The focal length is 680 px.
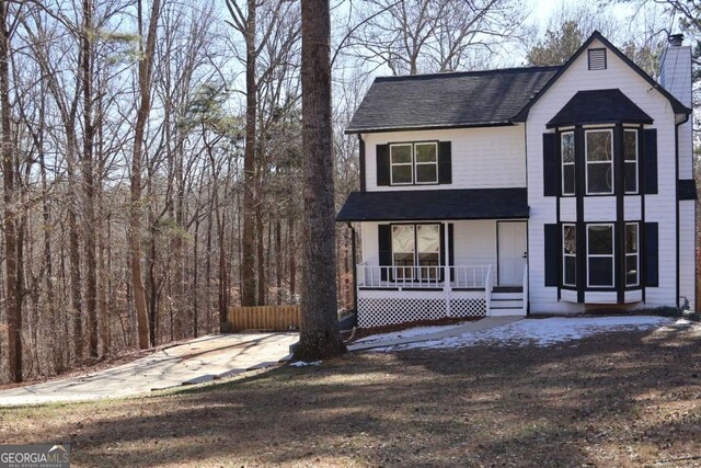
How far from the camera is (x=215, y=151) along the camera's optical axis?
32.9m

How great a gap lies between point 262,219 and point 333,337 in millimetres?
17589

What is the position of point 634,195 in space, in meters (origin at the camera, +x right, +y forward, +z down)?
(7.99, 19.05, -1.08)

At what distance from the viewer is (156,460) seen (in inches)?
254

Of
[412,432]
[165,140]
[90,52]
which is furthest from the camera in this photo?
[165,140]

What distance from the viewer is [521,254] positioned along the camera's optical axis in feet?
69.0

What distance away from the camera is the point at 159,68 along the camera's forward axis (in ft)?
101

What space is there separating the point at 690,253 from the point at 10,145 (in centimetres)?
1799

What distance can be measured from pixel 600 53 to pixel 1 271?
95.8 ft

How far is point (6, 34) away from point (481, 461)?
56.9 feet

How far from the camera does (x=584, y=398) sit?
8.70 meters

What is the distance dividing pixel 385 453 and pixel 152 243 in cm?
2111

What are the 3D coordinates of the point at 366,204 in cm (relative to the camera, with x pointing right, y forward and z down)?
(51, 2178, -95)

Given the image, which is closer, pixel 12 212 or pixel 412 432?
pixel 412 432

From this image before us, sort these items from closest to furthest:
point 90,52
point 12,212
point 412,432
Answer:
1. point 412,432
2. point 12,212
3. point 90,52

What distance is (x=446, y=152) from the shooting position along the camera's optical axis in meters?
21.7

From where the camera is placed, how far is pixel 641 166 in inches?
752

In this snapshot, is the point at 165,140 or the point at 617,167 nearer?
the point at 617,167

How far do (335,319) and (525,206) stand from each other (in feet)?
29.3

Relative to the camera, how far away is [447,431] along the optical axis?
23.8 feet

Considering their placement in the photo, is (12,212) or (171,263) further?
(171,263)

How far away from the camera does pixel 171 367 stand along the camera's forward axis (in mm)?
16875

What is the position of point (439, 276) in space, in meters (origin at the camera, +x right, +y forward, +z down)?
(2.83, 21.48, 1.35)
